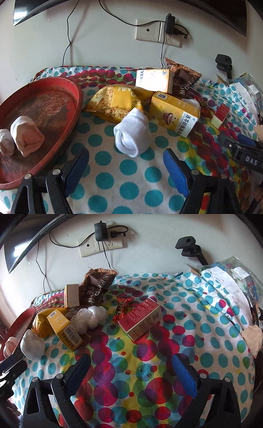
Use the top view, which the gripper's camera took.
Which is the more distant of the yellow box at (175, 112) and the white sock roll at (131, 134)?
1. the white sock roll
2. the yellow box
2. the yellow box
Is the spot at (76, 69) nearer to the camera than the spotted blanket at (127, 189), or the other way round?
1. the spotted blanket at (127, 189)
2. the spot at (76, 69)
1. the spotted blanket at (127, 189)
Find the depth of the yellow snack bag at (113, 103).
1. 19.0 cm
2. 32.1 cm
1. 19.0 cm
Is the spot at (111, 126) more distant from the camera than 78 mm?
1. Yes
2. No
1. Yes
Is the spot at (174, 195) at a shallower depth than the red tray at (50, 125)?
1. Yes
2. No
1. Yes
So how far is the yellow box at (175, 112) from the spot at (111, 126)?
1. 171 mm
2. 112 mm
2. 112 mm
